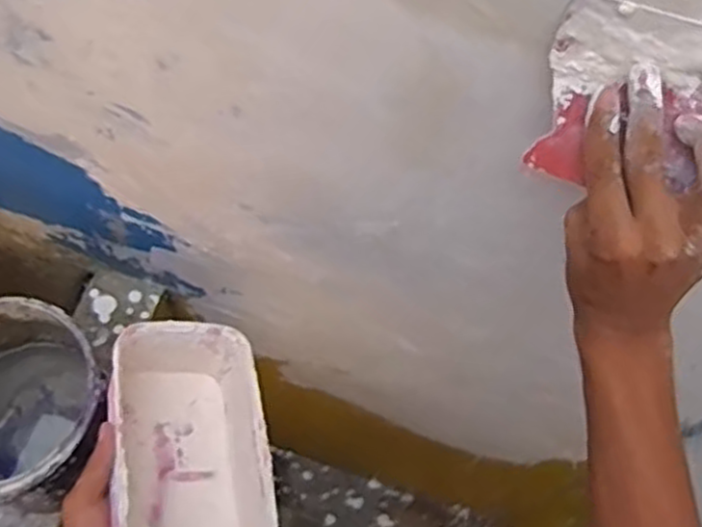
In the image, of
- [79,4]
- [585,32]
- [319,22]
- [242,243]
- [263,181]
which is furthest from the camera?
[242,243]

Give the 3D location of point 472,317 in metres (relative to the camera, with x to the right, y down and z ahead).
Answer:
(0.123, 0.055, 0.760)

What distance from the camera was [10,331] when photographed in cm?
78.2

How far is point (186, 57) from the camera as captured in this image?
0.522 metres

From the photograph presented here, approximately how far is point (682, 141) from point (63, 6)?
404 millimetres

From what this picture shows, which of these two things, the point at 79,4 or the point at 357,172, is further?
the point at 357,172

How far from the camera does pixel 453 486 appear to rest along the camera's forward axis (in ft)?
5.167

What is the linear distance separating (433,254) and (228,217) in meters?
0.208

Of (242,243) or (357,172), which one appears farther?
(242,243)

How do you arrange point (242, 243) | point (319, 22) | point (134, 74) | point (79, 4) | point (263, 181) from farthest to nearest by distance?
point (242, 243), point (263, 181), point (134, 74), point (79, 4), point (319, 22)

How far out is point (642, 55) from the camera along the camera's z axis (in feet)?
1.264

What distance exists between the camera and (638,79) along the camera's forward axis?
15.20 inches

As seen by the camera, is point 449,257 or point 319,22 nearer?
point 319,22

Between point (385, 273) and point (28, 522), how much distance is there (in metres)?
0.501

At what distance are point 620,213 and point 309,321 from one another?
1.773ft

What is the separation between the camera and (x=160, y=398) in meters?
0.633

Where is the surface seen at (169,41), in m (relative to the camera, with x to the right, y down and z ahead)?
(-0.128, -0.155, 0.514)

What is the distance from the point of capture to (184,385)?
0.644m

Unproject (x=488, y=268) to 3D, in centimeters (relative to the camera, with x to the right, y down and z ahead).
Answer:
(11.7, 0.4, 64.1)

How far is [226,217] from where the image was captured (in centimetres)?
72.4

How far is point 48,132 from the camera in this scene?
2.193 feet

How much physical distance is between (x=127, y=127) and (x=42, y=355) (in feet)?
1.230

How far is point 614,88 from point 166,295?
2.229 ft
